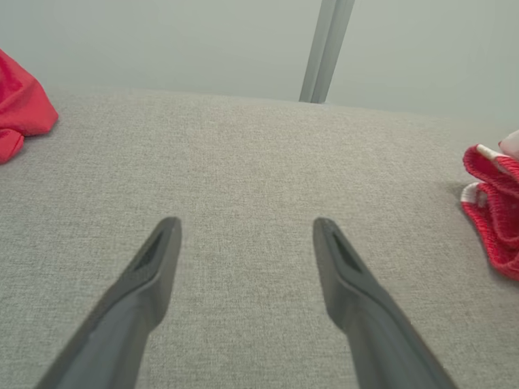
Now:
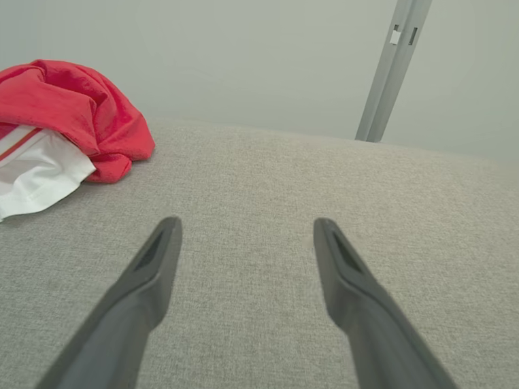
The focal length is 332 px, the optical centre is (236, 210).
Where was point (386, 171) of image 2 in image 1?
[317, 133]
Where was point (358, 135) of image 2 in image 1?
[302, 95]
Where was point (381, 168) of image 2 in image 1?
[313, 130]
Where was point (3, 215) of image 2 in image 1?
out of view
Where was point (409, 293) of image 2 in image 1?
hidden
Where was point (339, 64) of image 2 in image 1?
[278, 20]
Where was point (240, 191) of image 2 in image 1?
[154, 163]
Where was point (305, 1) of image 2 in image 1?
out of view
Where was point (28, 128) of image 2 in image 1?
out of view
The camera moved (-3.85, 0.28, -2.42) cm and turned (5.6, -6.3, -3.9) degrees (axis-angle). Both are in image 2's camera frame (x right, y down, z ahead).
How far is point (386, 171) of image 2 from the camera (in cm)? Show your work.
Same point in image 1: (317, 133)
Lens distortion: small
With the camera's turn undone = (317, 133) rotated by (-5.6, 6.3, 3.9) degrees = (359, 172)
Parallax in x = 359 - 386 = -27 px
Pixels from centre = 359 - 236 = 123 px
Depth = (focal length * move right - pixels from centre * move ahead) / parallax = (332 * (-3.85) - 123 * (-2.42)) / (-27) = (-1278.2 - (-297.66)) / (-27) = -980.54 / (-27) = 36.3 cm
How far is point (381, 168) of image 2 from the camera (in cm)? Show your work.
Same point in image 1: (313, 130)
Lens distortion: small
With the camera's turn undone = (313, 130) rotated by (-5.6, 6.3, 3.9) degrees = (355, 168)
Parallax in x = 355 - 381 = -26 px
Pixels from centre = 355 - 236 = 119 px
Depth = (focal length * move right - pixels from centre * move ahead) / parallax = (332 * (-3.85) - 119 * (-2.42)) / (-26) = (-1278.2 - (-287.98)) / (-26) = -990.22 / (-26) = 38.1 cm
